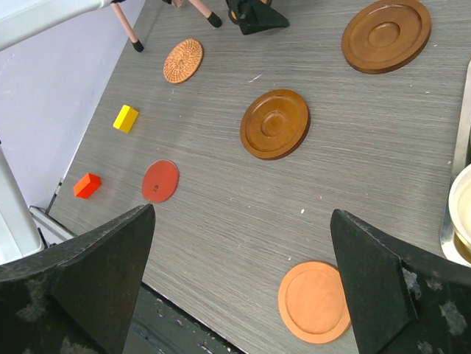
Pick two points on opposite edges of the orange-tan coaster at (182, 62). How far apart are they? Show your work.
Real size ≈ 9.8 cm
Edge pixels: (165, 79), (200, 44)
Apparent size = √((200 − 165)² + (79 − 44)²) = 49 px
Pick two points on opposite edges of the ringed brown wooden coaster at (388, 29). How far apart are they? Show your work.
Real size ≈ 10.9 cm
Edge pixels: (342, 36), (428, 36)
Apparent size = 428 − 342 = 86 px
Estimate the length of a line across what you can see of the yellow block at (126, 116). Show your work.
Real size ≈ 5.1 cm
Edge pixels: (120, 130), (131, 108)
Apparent size = √((131 − 120)² + (130 − 108)²) = 25 px
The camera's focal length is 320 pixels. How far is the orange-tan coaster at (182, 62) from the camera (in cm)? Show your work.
Depth = focal length × real size / apparent size = 320 × 9.8 / 49 = 64.0 cm
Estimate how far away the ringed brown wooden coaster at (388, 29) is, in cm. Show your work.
Depth = focal length × real size / apparent size = 320 × 10.9 / 86 = 40.6 cm
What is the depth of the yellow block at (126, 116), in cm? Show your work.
Depth = focal length × real size / apparent size = 320 × 5.1 / 25 = 65.3 cm
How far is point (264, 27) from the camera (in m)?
0.504
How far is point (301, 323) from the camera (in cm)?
36.6
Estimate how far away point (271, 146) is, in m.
0.455
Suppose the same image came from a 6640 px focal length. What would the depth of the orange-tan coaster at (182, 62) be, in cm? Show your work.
Depth = focal length × real size / apparent size = 6640 × 9.8 / 49 = 1328.0 cm
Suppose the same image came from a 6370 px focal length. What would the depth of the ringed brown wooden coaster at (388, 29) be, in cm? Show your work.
Depth = focal length × real size / apparent size = 6370 × 10.9 / 86 = 807.4 cm
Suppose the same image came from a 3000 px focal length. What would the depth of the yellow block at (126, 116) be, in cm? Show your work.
Depth = focal length × real size / apparent size = 3000 × 5.1 / 25 = 612.0 cm
